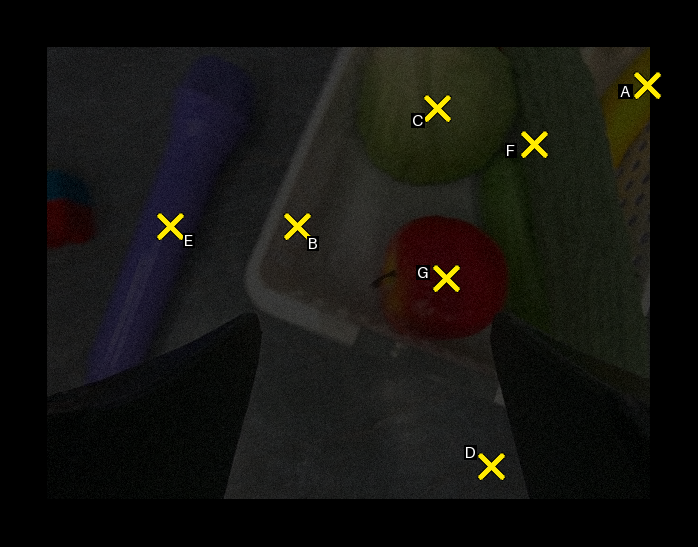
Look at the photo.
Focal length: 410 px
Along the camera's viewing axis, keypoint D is 28.4 cm out.
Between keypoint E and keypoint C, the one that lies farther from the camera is keypoint E.
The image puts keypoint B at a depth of 25.0 cm.
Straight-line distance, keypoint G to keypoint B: 9.5 cm.
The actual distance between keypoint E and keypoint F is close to 22.9 cm.
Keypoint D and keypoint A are 27.6 cm apart.
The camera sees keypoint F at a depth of 23.2 cm.
